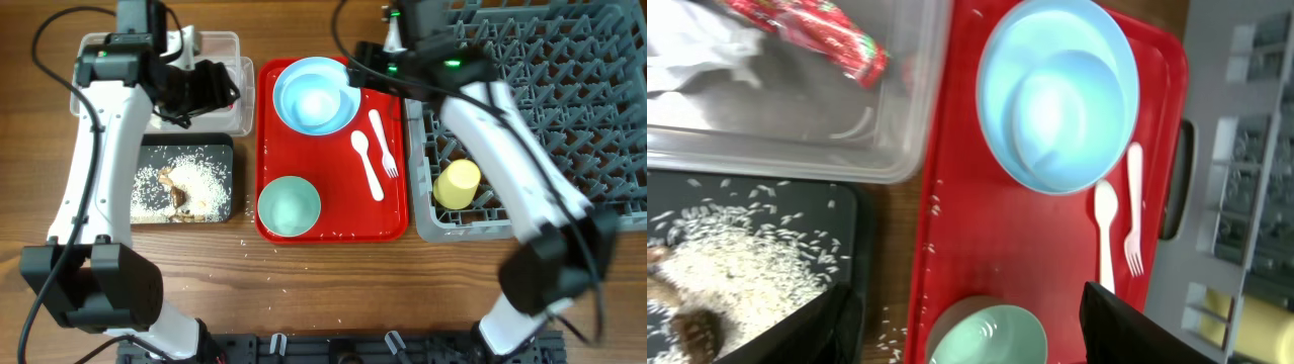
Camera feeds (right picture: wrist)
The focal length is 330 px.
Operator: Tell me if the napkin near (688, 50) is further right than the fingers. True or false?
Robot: false
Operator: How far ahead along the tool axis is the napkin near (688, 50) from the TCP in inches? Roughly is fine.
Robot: 5 inches
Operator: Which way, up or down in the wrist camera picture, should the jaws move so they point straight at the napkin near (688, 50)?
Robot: up
